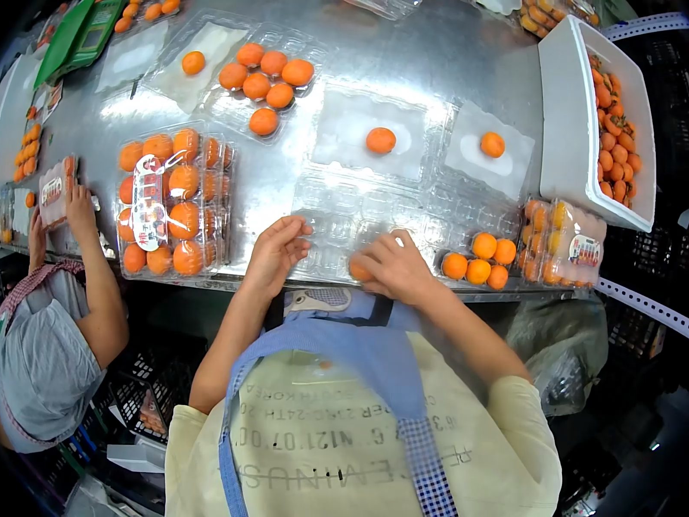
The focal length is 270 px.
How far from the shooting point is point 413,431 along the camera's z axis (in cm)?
17.4

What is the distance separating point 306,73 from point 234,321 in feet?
1.321

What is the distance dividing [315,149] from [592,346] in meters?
0.898

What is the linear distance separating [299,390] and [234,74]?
474mm

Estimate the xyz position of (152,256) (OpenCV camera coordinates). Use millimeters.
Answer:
(-280, -2, 313)

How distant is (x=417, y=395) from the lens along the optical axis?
0.667ft

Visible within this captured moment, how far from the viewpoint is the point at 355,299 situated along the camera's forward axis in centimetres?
40.3

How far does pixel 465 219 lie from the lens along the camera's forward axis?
1.564ft

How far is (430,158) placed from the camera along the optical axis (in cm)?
44.2

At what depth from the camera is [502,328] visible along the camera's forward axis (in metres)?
0.651

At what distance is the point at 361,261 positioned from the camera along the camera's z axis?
418 millimetres

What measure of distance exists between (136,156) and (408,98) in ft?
1.542

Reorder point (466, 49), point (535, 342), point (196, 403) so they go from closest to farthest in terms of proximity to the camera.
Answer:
1. point (196, 403)
2. point (466, 49)
3. point (535, 342)

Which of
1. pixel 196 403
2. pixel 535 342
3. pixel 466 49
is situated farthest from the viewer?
pixel 535 342

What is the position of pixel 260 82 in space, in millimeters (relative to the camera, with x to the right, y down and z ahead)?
(-146, -297, 362)

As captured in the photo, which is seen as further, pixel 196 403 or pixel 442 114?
pixel 442 114

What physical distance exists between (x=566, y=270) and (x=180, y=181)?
647mm

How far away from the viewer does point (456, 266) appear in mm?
459

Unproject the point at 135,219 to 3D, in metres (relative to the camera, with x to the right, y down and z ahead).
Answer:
(-0.298, -0.054, 0.289)

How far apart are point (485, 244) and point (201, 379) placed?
1.738 feet

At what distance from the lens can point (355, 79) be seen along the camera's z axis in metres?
0.404

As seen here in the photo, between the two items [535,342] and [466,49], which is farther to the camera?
[535,342]
